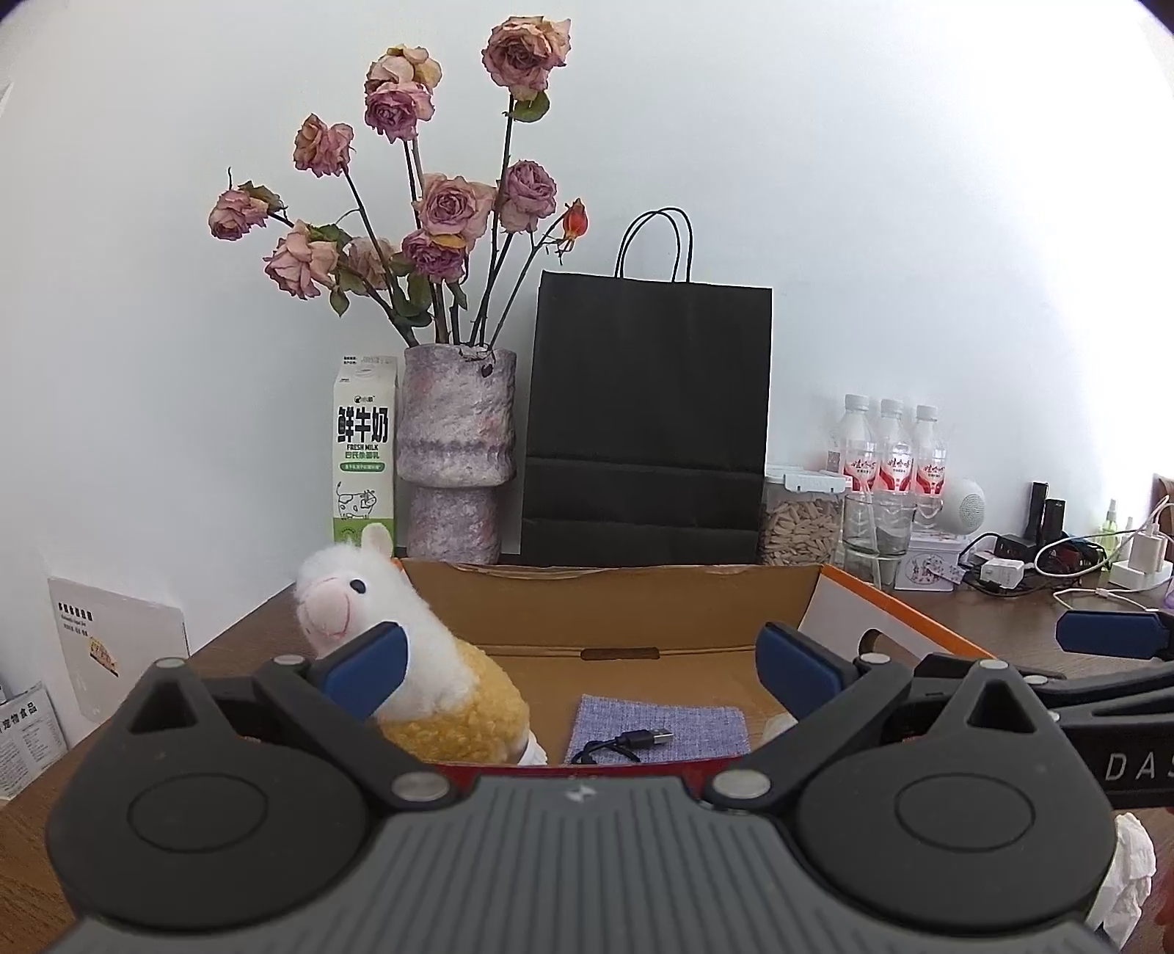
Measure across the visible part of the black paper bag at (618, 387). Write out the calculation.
Real size ≈ 24.8 cm
Endpoints: (531, 383), (766, 396)
Apparent size = √((766 − 531)² + (396 − 383)²) = 235 px
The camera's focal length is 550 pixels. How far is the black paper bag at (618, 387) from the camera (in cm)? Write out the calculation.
Distance = focal length × real size / apparent size = 550 × 24.8 / 235 = 58.0 cm
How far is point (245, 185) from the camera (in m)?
0.441
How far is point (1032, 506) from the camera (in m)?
0.691
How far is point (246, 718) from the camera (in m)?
0.078
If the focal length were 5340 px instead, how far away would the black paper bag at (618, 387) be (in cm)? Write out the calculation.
Distance = focal length × real size / apparent size = 5340 × 24.8 / 235 = 563.5 cm
